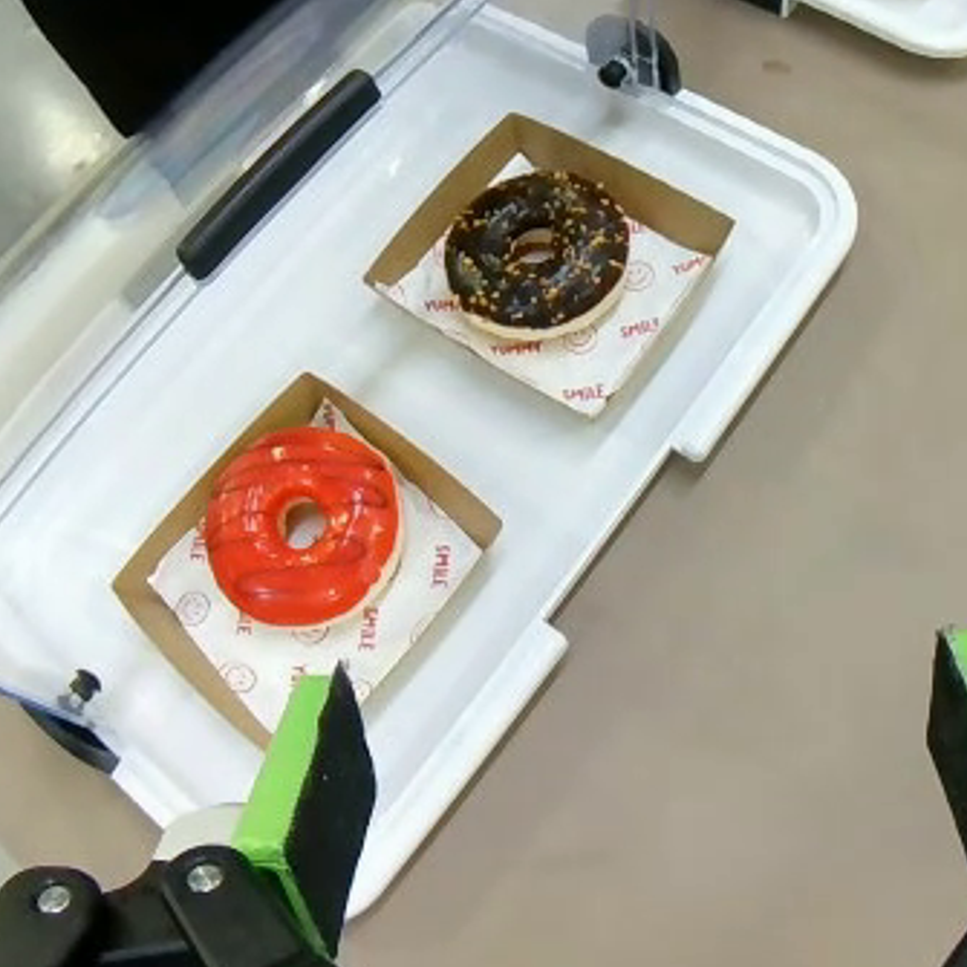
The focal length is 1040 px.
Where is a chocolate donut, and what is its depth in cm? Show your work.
Location: (538, 255)
Endpoints: (445, 255), (627, 255)
Size in pixels = 627 - 445 = 182 px
True size ≈ 9.1 cm
Depth = focal length · true size / size in pixels = 1040 · 9.1 / 182 = 52.0 cm
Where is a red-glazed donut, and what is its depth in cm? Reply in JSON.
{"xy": [287, 584], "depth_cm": 43.8}
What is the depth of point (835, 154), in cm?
57.5
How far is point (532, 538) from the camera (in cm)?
47.0
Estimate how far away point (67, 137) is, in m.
1.835
